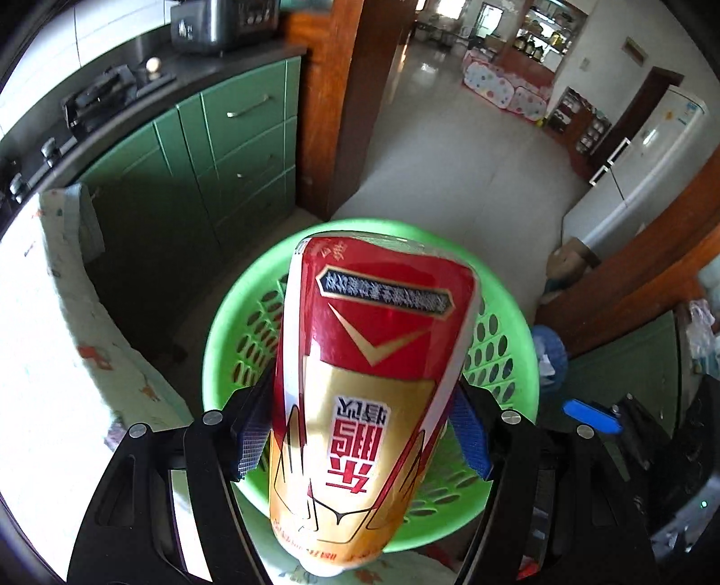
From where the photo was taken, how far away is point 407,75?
238.9 cm

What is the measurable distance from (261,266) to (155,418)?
6.19 inches

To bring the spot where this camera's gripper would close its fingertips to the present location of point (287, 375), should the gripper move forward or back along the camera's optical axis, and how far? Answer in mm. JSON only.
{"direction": "back", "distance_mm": 46}

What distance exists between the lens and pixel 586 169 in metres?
2.333

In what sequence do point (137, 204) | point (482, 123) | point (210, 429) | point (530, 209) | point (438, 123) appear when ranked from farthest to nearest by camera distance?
1. point (482, 123)
2. point (438, 123)
3. point (530, 209)
4. point (137, 204)
5. point (210, 429)

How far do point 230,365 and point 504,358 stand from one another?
0.240 m

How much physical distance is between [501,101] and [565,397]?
128.77 inches

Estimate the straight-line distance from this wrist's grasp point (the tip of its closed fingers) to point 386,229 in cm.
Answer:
14.8

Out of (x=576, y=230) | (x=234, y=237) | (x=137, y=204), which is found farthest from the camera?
(x=576, y=230)

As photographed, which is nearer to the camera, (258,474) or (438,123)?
(258,474)

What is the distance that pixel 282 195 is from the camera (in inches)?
38.79

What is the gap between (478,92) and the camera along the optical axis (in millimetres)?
2561

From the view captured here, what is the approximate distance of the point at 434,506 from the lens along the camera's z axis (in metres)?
0.168

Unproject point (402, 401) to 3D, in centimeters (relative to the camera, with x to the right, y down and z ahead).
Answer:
(1.2, 3.3, 7.8)

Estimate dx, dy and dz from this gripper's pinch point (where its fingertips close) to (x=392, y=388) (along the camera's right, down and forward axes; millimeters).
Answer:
(9, -6, -54)

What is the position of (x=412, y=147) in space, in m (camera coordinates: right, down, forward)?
(0.332, -0.944, 1.641)

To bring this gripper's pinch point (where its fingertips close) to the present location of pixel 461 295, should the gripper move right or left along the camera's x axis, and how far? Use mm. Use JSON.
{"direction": "right", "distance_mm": 31}

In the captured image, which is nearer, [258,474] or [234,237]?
[258,474]

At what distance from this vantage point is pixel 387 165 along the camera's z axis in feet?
4.890

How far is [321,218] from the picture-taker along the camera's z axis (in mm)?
1195

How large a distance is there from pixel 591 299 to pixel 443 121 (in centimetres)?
183.4

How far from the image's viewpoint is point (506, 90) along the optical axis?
2308mm

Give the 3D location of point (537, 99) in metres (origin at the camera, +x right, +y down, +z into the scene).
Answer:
(2.190, -2.400, 2.335)

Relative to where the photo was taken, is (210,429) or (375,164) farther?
(375,164)

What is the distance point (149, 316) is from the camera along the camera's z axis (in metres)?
0.664

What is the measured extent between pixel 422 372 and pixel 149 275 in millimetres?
787

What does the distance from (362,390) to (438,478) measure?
206mm
